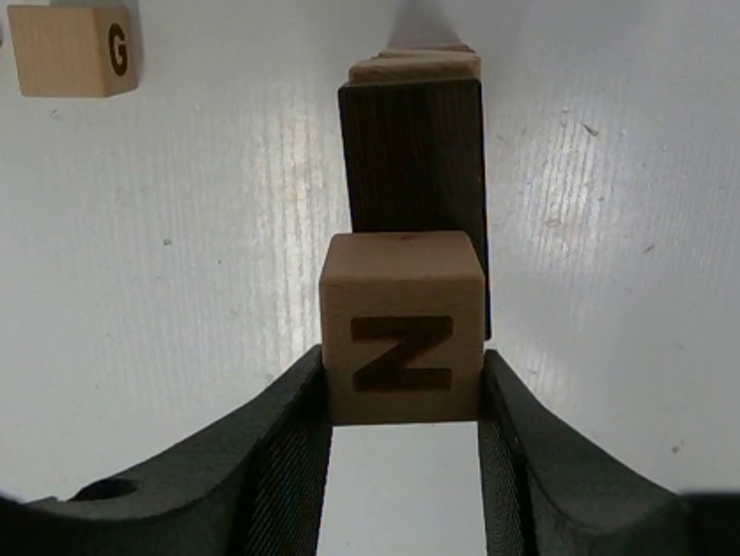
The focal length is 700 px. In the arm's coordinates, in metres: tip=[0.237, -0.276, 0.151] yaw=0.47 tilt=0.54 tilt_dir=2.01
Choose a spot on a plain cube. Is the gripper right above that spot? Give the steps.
Plain cube: at (75, 52)
Where the gripper would land: (405, 359)
Offset right in the picture ≈ -0.115 m
Offset up in the picture ≈ 0.058 m
Picture right, in the arm's axes = (cos(yaw), sin(yaw)) = (cos(0.47), sin(0.47)) = (0.892, 0.453)
Picture up, in the arm's axes = (-sin(yaw), cos(yaw)) = (-0.453, 0.892)
Move = offset right × picture right + offset up × picture up = -0.115 × (0.892, 0.453) + 0.058 × (-0.453, 0.892) = (-0.129, 0.000) m
Goal = tip + move = (0.237, -0.276) + (-0.129, 0.000) = (0.108, -0.276) m
Length of the move = √((-0.129)² + 0.000²) = 0.129 m
Lined up (within 0.02 m)? 0.129 ≥ 0.02, so no
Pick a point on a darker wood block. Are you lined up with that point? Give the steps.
Darker wood block: at (409, 135)
Where the gripper would land: (405, 359)
Offset right in the picture ≈ 0.001 m
Offset up in the picture ≈ 0.046 m
Picture right, in the arm's axes = (cos(yaw), sin(yaw)) = (cos(0.47), sin(0.47)) = (0.892, 0.453)
Picture up, in the arm's axes = (-sin(yaw), cos(yaw)) = (-0.453, 0.892)
Move = offset right × picture right + offset up × picture up = 0.001 × (0.892, 0.453) + 0.046 × (-0.453, 0.892) = (-0.020, 0.041) m
Goal = tip + move = (0.237, -0.276) + (-0.020, 0.041) = (0.217, -0.235) m
Length of the move = √((-0.020)² + 0.041²) = 0.046 m
Lined up (within 0.02 m)? 0.046 ≥ 0.02, so no
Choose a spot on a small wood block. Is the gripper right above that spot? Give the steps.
Small wood block: at (402, 294)
Where the gripper would land: (405, 359)
Offset right in the picture ≈ 0.000 m
Offset up in the picture ≈ 0.022 m
Picture right, in the arm's axes = (cos(yaw), sin(yaw)) = (cos(0.47), sin(0.47)) = (0.892, 0.453)
Picture up, in the arm's axes = (-sin(yaw), cos(yaw)) = (-0.453, 0.892)
Move = offset right × picture right + offset up × picture up = 0.000 × (0.892, 0.453) + 0.022 × (-0.453, 0.892) = (-0.010, 0.020) m
Goal = tip + move = (0.237, -0.276) + (-0.010, 0.020) = (0.227, -0.256) m
Length of the move = √((-0.010)² + 0.020²) = 0.022 m
Lined up (within 0.02 m)? 0.022 ≥ 0.02, so no
